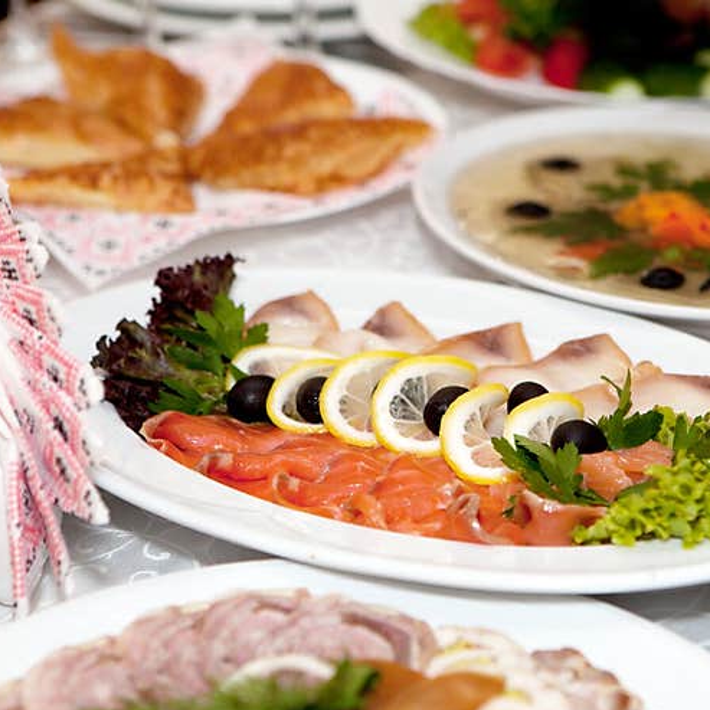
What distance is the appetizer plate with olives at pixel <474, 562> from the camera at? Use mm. 847 mm
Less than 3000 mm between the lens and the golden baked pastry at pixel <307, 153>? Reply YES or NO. YES
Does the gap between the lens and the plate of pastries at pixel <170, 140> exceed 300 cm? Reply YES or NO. NO
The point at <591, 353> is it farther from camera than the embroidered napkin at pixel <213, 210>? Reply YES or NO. NO
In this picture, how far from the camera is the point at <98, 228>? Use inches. 46.8 in
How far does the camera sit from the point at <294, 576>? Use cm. 85.7 cm
